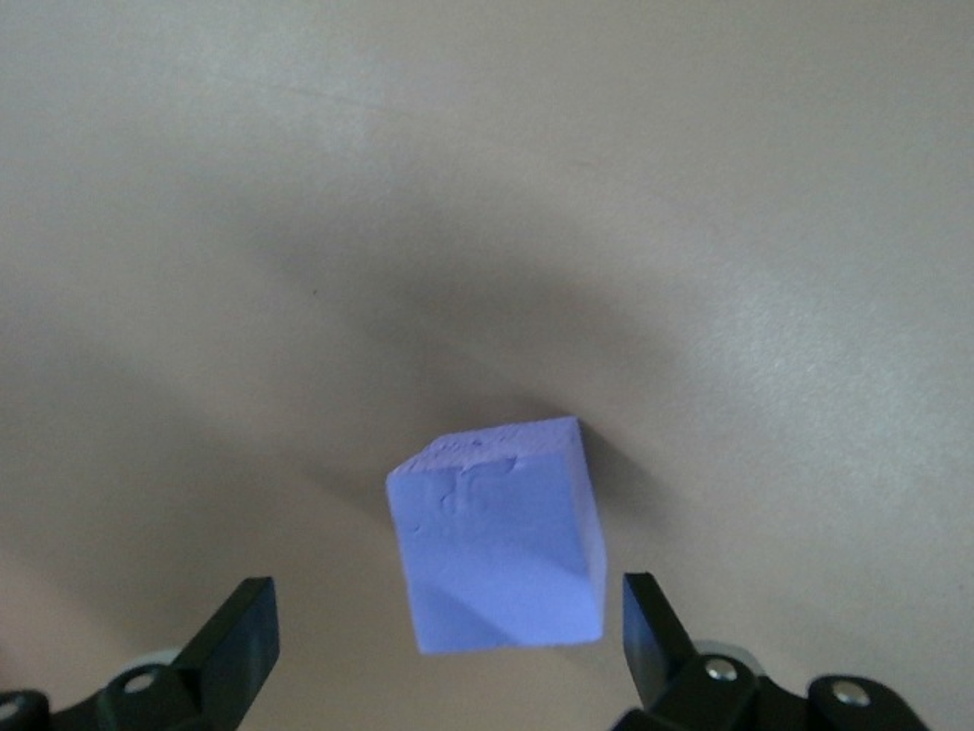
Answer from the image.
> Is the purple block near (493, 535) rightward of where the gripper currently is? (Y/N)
Y
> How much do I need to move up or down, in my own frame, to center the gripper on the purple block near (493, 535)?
up by 0.9 cm
